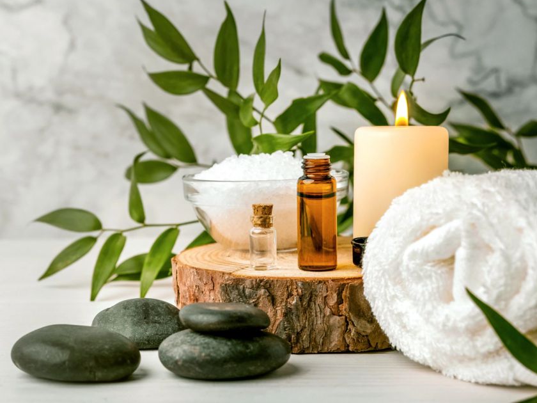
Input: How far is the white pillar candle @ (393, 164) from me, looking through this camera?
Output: Around 66.2 centimetres.
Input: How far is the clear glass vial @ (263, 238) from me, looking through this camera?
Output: Around 67.8 centimetres.
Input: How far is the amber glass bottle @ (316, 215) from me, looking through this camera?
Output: Around 65.6 centimetres.
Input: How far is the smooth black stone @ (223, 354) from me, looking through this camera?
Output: Around 58.4 centimetres.
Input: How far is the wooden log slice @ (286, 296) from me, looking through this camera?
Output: Around 64.3 centimetres.
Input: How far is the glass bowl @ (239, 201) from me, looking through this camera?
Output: Around 70.2 centimetres.
